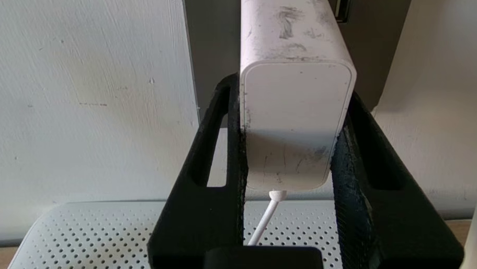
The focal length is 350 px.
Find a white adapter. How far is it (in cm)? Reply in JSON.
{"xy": [297, 67], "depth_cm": 8.7}
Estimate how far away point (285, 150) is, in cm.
10.6
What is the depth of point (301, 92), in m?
0.091
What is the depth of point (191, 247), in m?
0.066
